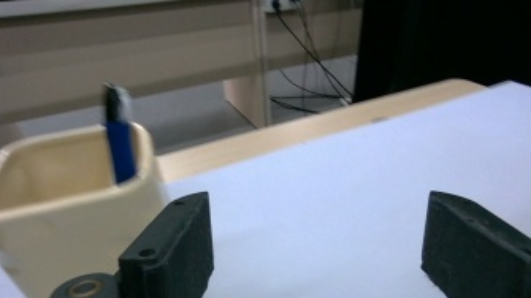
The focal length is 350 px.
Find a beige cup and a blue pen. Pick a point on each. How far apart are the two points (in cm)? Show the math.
Beige cup: pixel (57, 219), depth: about 15.8 cm
Blue pen: pixel (116, 97), depth: about 15.6 cm
Gap in the image plane: about 6.3 cm
Depth gap = 15.8 - 15.6 = 0.2 cm
Distance = sqrt(gap in the image plane^2 + depth gap^2) = sqrt(6.3^2 + 0.2^2) = 6.3 cm
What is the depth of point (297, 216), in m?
0.320
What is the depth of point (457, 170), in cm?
36.9
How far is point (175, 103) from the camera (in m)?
2.234
